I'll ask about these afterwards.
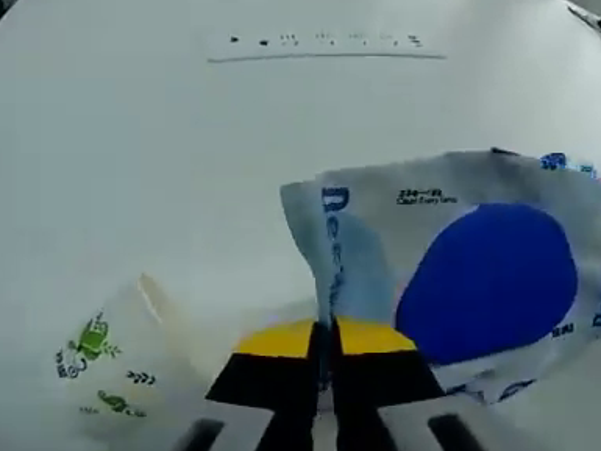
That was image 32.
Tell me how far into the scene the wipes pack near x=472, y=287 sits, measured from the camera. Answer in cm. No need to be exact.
12
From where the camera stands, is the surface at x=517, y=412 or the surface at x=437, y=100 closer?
surface at x=517, y=412
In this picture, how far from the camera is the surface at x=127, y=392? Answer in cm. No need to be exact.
12
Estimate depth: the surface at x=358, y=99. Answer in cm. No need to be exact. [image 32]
29
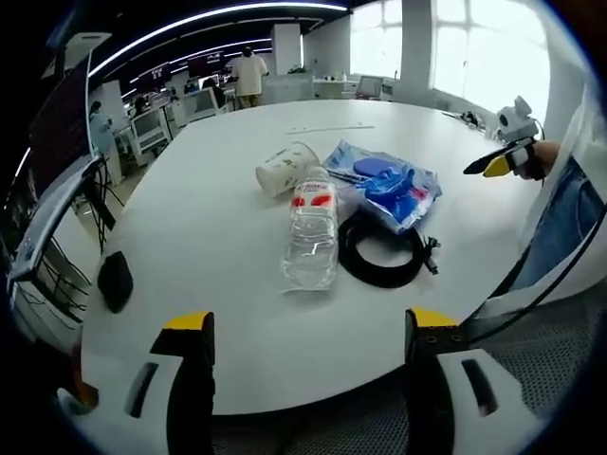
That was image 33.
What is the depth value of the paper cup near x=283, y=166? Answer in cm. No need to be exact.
28
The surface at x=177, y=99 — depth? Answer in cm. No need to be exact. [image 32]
27
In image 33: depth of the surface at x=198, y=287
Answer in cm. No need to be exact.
19
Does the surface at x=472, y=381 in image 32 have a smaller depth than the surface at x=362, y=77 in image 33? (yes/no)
Yes
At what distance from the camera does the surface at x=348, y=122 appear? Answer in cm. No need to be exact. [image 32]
27
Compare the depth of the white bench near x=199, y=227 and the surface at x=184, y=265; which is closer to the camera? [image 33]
surface at x=184, y=265
